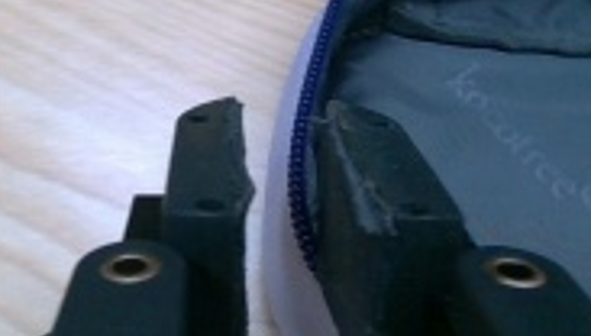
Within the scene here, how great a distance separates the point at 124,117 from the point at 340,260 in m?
0.09

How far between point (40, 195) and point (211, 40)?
2.38 inches

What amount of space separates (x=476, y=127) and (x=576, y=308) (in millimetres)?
103

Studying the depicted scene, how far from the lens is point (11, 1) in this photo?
7.32 inches

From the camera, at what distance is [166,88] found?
0.17m

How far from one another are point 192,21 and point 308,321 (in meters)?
0.09

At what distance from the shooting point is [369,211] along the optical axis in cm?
8.4

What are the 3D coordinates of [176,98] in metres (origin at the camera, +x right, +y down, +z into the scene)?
(-0.030, -0.017, 0.173)

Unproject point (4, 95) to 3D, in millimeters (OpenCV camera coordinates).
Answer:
(-73, -18, 170)

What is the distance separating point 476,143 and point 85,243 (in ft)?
0.30

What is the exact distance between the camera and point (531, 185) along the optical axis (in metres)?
0.16

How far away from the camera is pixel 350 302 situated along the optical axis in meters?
0.09

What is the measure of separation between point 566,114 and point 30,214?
0.420 feet

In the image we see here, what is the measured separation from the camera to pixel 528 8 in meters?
0.19

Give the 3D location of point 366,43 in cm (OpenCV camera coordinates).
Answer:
(1.8, -3.2, 18.3)

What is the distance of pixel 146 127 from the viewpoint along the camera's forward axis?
0.17 meters

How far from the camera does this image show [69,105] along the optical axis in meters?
0.17

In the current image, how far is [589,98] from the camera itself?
0.18 meters
